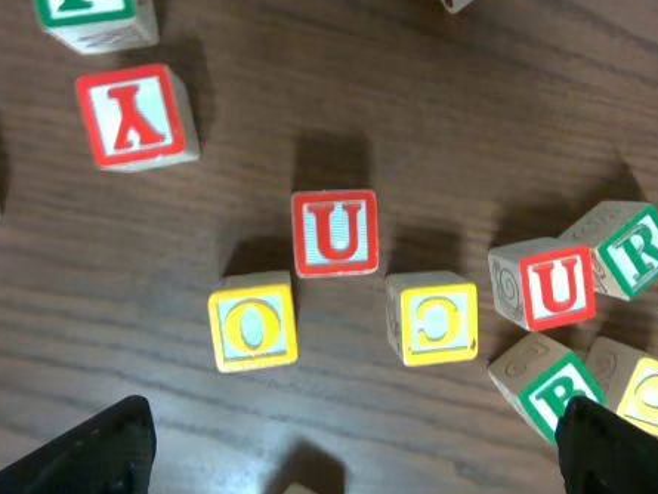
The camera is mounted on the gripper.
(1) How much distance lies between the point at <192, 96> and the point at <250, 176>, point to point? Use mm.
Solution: Approx. 38 mm
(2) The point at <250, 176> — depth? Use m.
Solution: Approx. 0.20 m
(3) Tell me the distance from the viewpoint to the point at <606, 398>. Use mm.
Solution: Approx. 201 mm
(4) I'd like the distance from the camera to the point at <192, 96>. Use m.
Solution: Approx. 0.19 m
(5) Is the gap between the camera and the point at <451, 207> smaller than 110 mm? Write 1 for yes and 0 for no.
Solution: 0
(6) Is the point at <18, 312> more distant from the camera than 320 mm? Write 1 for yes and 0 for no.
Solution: 0
